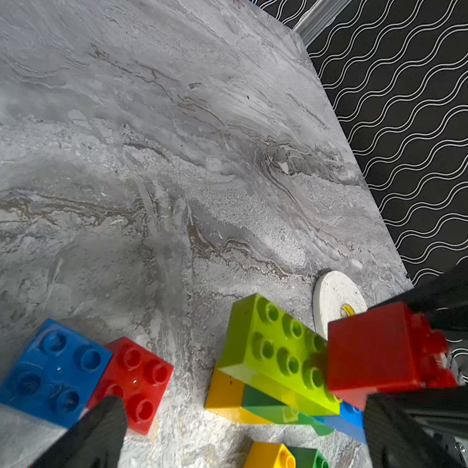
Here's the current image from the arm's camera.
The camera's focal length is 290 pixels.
end effector to the lime brick at pixel x=273, y=353 axial: 1.4 inches
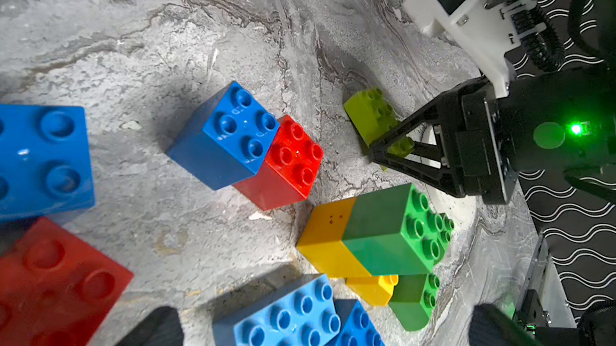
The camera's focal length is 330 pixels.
end effector to the blue square brick at pixel x=16, y=151 axial: 0.8 inches
